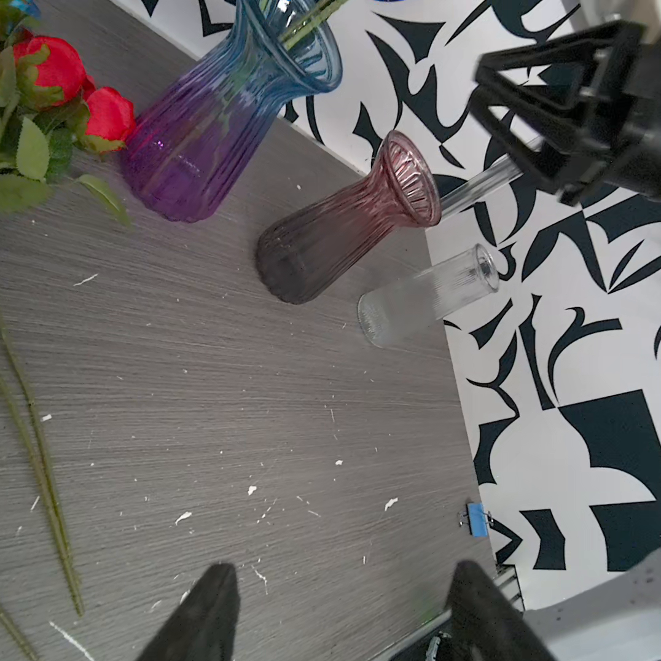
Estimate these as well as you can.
For a two-finger grasp, how wide is the red rose at column 52, row 75? Use cm.
I'd say 5.0 cm.
Checking: how far is the vase at column 199, row 131 from the red rose at column 52, row 75? Use cm.
Approximately 12.2 cm.
Need depth of the red rose at column 52, row 75 from the camera. Use cm.
Its depth is about 34.0 cm.
